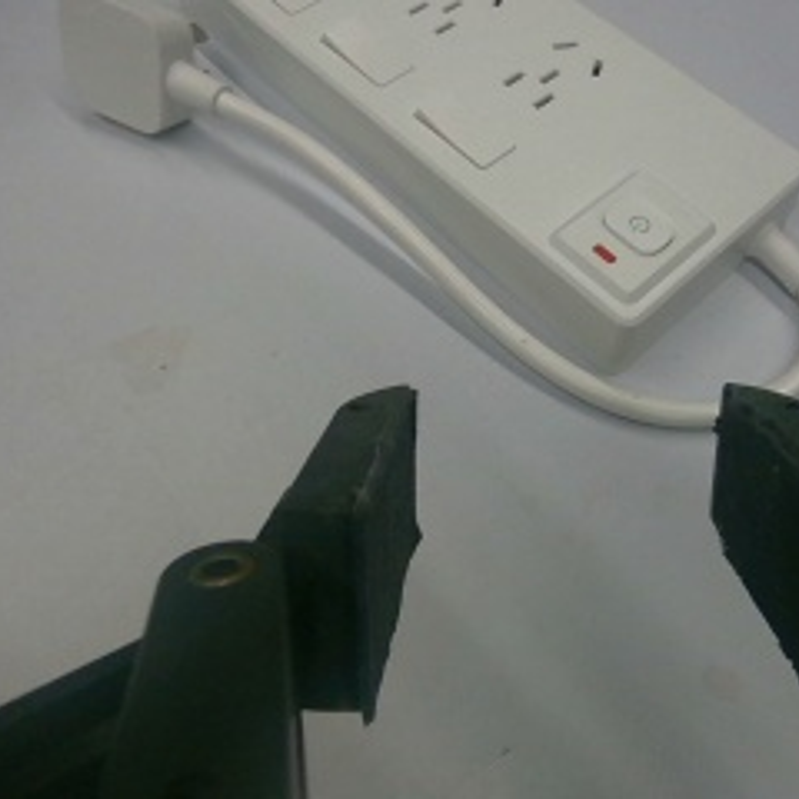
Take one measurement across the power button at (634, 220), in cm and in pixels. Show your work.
True size ~ 1.8 cm
Edge pixels: (614, 204), (666, 245)
Apparent size = sqrt((666 - 614)**2 + (245 - 204)**2) = 66 px
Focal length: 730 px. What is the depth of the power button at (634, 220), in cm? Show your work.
Depth = focal length * true size / apparent size = 730 * 1.8 / 66 = 19.9 cm
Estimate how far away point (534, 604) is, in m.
0.172
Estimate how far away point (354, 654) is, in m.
0.074
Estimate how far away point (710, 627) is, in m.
0.171
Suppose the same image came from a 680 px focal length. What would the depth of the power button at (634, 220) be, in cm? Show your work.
Depth = focal length * true size / apparent size = 680 * 1.8 / 66 = 18.5 cm
